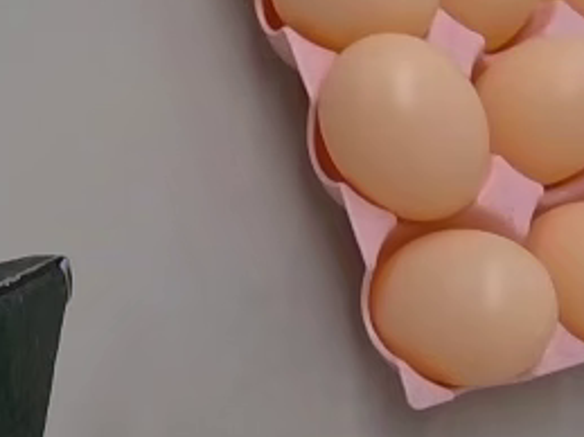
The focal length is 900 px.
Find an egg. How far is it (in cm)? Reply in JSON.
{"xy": [461, 302], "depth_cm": 20.9}
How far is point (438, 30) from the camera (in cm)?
24.6
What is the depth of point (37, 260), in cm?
9.6
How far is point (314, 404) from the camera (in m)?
0.225
